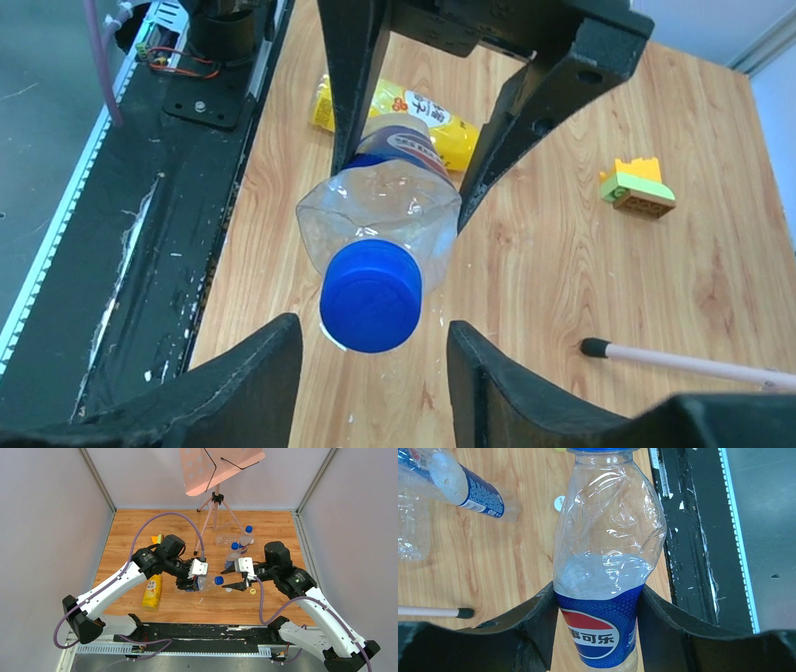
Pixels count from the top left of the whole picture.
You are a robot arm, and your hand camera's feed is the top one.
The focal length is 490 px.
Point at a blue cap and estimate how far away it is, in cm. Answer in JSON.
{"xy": [371, 295], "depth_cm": 13.6}
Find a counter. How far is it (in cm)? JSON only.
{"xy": [596, 261], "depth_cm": 54.9}
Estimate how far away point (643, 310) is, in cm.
54.1
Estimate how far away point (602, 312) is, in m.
0.525
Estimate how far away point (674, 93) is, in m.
0.712
